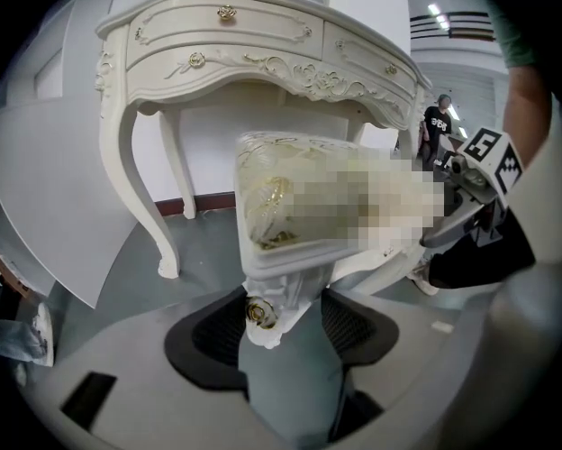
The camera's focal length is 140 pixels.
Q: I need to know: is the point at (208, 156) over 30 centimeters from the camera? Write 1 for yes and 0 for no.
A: 1
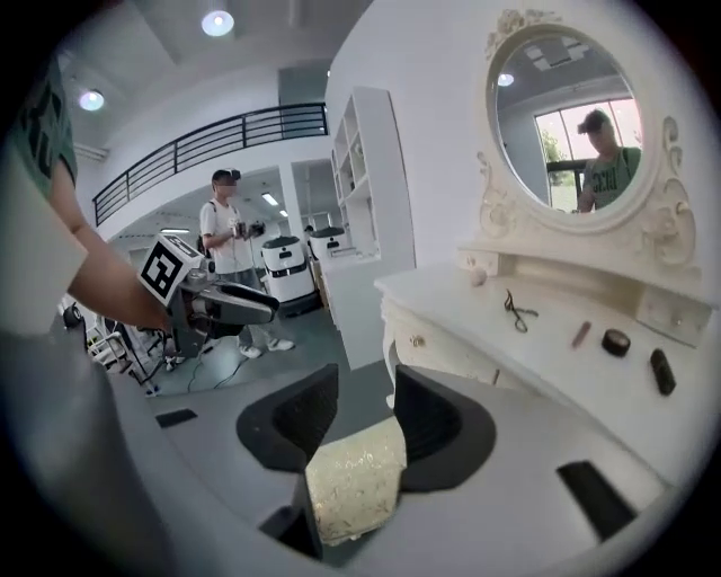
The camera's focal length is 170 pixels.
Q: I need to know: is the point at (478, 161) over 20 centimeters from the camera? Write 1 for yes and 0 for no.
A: 1
